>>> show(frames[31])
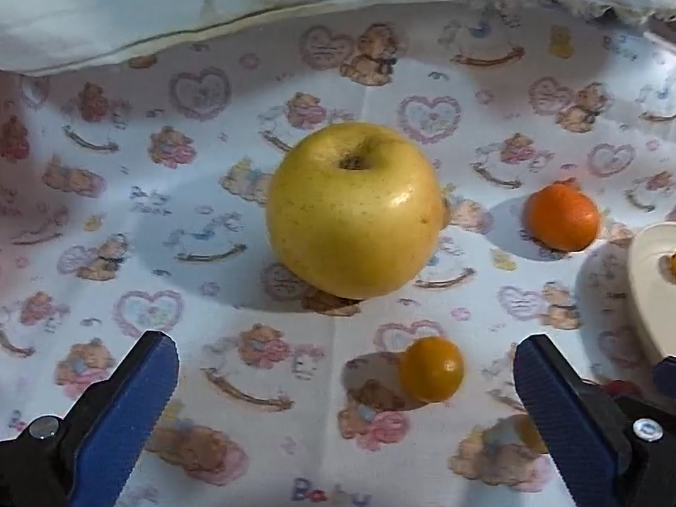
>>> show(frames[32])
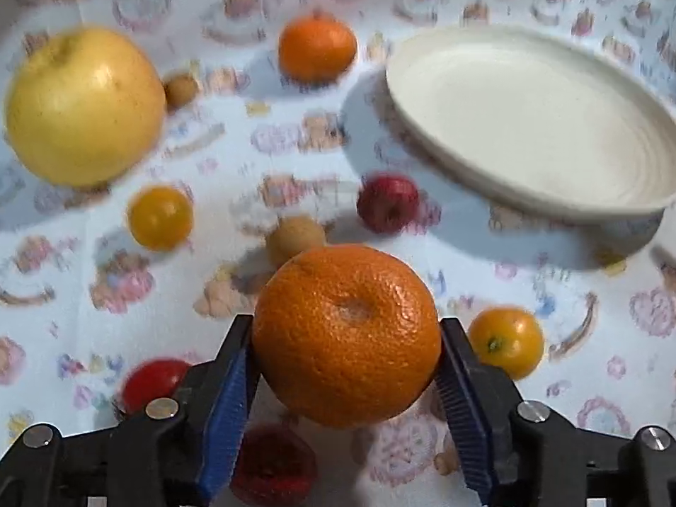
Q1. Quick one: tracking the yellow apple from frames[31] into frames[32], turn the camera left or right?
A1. left

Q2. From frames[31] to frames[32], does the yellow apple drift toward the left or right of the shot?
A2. left

